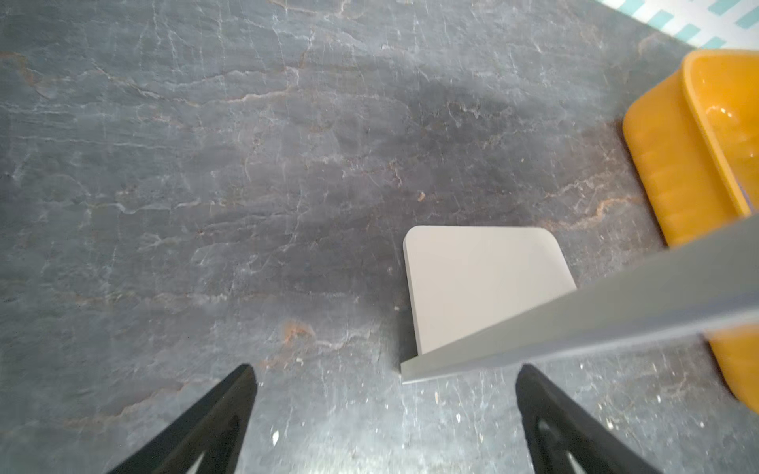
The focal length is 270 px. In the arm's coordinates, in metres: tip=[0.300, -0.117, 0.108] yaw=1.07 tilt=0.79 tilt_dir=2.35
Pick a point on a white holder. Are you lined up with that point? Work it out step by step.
White holder: pixel (485, 282)
Spot straight below the gripper: (344, 345)
Offset right in the picture ≈ 0.116 m
Offset up in the picture ≈ 0.043 m
Picture right, in the arm's axes = (cos(yaw), sin(yaw)) = (cos(1.07), sin(1.07)) = (0.480, 0.877)
Picture up, in the arm's axes = (-sin(yaw), cos(yaw)) = (-0.877, 0.480)
Move = offset right * picture right + offset up * picture up = 0.116 * (0.480, 0.877) + 0.043 * (-0.877, 0.480) = (0.018, 0.122) m
New position = tip + move = (0.300, -0.117) + (0.018, 0.122) = (0.318, 0.005) m
Distance to move = sqrt(0.018^2 + 0.122^2) = 0.123 m
Lined up (within 0.02 m)? 0.123 >= 0.02, so no
